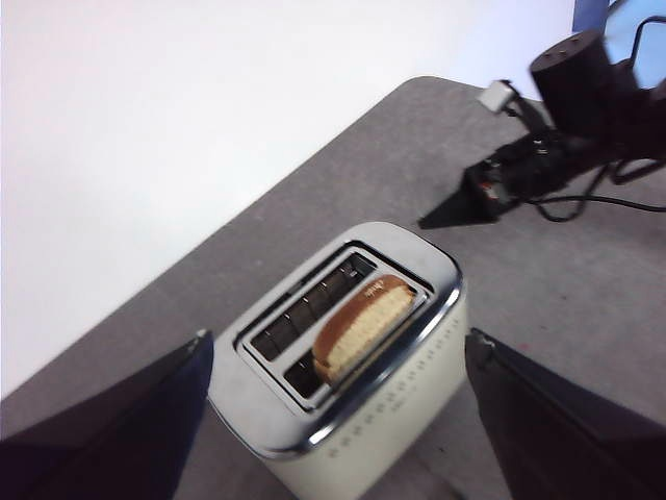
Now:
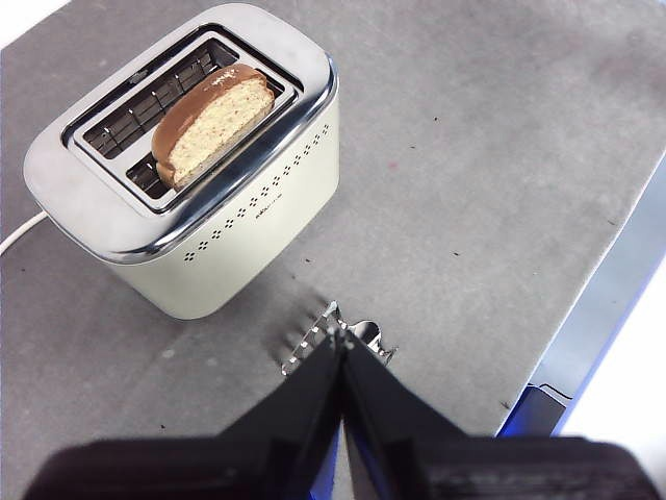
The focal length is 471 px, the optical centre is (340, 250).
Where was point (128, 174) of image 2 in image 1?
[285, 375]
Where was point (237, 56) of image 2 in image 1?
[375, 266]
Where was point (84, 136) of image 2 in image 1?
[251, 341]
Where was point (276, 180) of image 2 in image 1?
[411, 375]
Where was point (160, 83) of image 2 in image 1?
[311, 291]
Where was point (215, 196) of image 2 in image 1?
[359, 395]
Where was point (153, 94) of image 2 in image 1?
[305, 301]
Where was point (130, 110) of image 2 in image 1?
[287, 316]
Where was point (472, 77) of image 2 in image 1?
[597, 255]
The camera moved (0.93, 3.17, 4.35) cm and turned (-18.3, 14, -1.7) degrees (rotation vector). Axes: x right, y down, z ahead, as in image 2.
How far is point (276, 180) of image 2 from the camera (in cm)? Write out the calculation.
In image 1: (411, 375)
Lens distortion: small
Without the rotation = (411, 375) rotated by (18.3, -14, 1.7) degrees = (292, 221)
Parallax in y = 221 - 180 = 41 px
Pixels from centre = 221 - 250 = -29 px
Depth = (focal length × move down - pixels from centre × move ahead) / parallax = (471 × 3.17 - (-29) × 4.35) / 41 = (1493.07 - (-126.15)) / 41 = 1619.22 / 41 = 39.5 cm
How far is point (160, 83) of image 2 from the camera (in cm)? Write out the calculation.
In image 1: (311, 291)
Lens distortion: small
Without the rotation = (311, 291) rotated by (18.3, -14, 1.7) degrees = (189, 133)
Parallax in y = 133 - 83 = 50 px
Pixels from centre = 133 - 250 = -117 px
Depth = (focal length × move down - pixels from centre × move ahead) / parallax = (471 × 3.17 - (-117) × 4.35) / 50 = (1493.07 - (-508.95)) / 50 = 2002.02 / 50 = 40.0 cm
